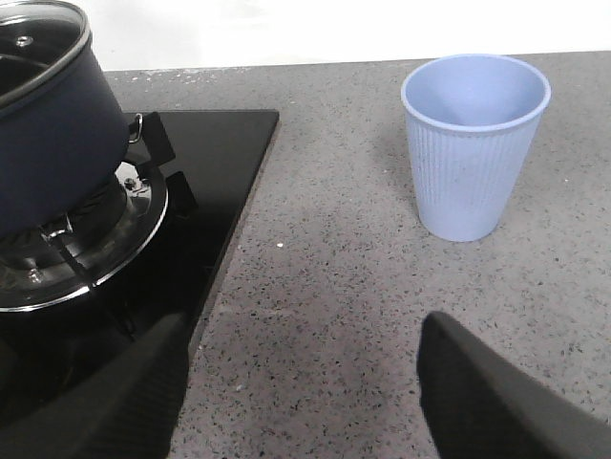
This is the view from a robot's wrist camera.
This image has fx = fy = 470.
Prompt: Which side of the pot at (64, 131) would you tap to send it toward the middle of the picture, right or left?
Options: right | left
Response: left

Prompt: To turn away from the pot at (64, 131), should the wrist camera pan left or right?
Options: left | right
Response: right

